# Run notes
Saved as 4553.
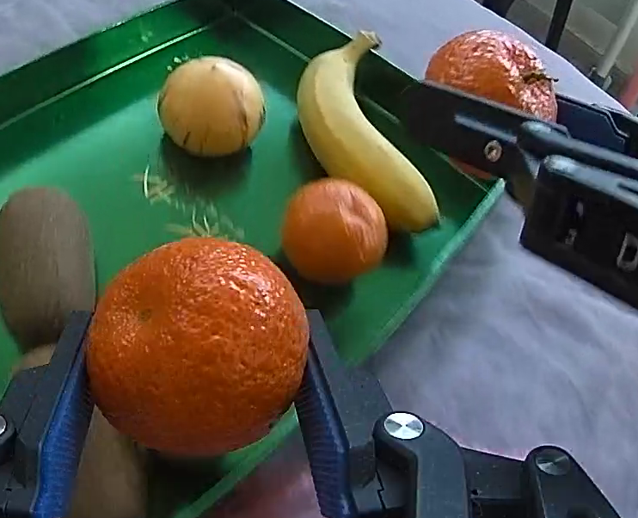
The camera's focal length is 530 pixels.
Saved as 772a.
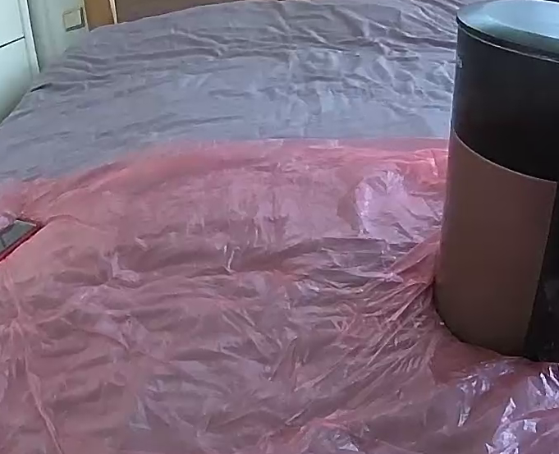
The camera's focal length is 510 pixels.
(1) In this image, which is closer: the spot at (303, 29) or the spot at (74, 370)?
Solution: the spot at (74, 370)
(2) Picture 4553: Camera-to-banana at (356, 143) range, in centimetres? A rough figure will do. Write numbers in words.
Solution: twenty-five centimetres
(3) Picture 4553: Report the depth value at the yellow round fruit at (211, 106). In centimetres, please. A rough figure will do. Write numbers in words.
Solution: twenty-three centimetres
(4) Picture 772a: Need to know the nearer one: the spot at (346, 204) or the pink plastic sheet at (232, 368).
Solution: the pink plastic sheet at (232, 368)
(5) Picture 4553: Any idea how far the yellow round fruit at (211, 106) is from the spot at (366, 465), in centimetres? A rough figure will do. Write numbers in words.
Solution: twenty centimetres
